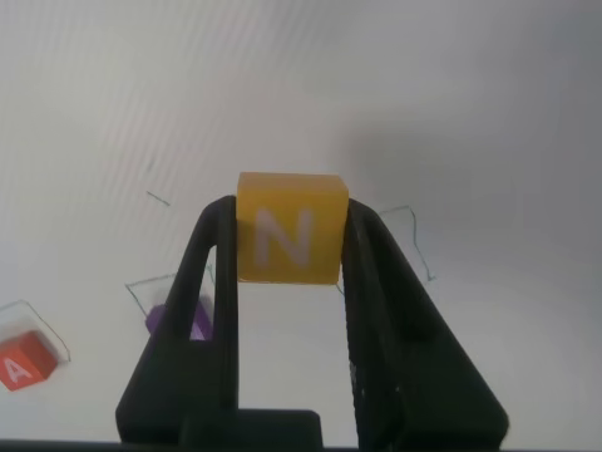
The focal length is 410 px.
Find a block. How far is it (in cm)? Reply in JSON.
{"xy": [290, 205], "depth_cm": 11.4}
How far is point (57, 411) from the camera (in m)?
0.28
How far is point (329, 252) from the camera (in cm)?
12.0
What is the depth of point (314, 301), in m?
0.23
